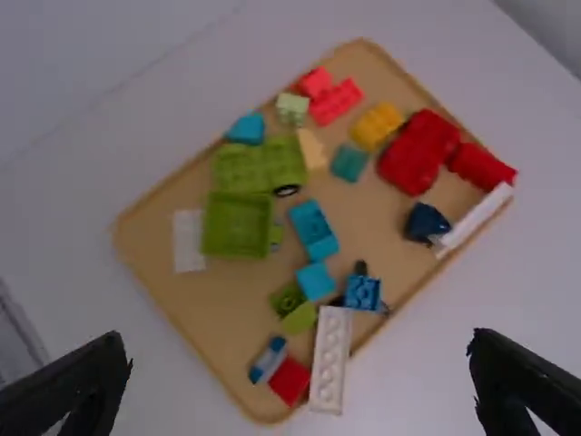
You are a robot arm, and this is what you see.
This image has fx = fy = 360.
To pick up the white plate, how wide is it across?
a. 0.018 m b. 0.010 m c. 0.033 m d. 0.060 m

c

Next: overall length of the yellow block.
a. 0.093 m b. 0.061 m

b

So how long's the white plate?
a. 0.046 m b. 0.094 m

b

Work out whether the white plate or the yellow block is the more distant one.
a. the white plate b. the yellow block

b

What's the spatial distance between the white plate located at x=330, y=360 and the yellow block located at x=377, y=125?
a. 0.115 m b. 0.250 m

b

